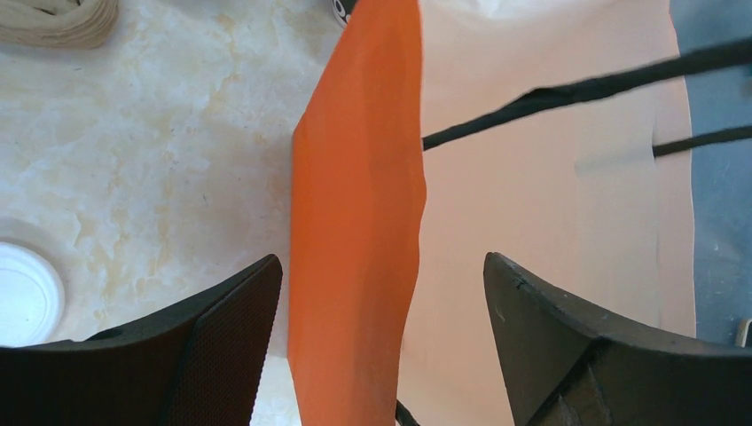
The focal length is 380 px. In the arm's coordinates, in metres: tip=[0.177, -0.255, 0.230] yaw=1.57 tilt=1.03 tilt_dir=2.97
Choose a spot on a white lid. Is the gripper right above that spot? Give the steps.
White lid: at (32, 295)
Spot straight below the gripper: (320, 264)
Gap right in the image ≈ -0.211 m
Gap up in the image ≈ -0.023 m
Image right, in the arm's axes = (cos(yaw), sin(yaw)) = (cos(1.57), sin(1.57)) = (0.001, 1.000)
Image up, in the arm's axes = (-sin(yaw), cos(yaw)) = (-1.000, 0.001)
Move = gap right * image right + gap up * image up = -0.211 * (0.001, 1.000) + (-0.023) * (-1.000, 0.001) = (0.023, -0.211) m
New position = tip + move = (0.177, -0.255) + (0.023, -0.211) = (0.200, -0.466) m
Length of the move = sqrt(0.023^2 + (-0.211)^2) = 0.212 m
Lined up (within 0.02 m)? 0.212 >= 0.02, so no
